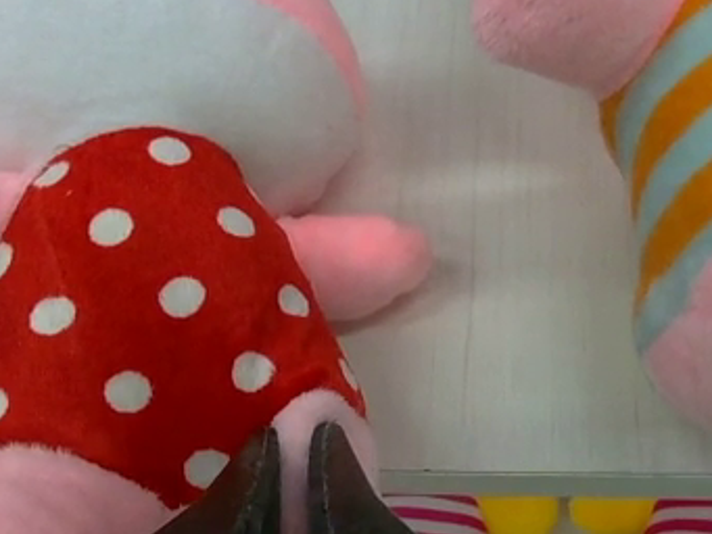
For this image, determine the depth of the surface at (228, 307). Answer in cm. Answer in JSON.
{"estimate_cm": 14.7}
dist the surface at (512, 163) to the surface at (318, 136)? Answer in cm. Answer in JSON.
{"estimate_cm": 5.7}
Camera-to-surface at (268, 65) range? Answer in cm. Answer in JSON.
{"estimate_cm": 17.3}
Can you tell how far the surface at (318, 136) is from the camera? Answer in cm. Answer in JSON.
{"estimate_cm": 18.8}
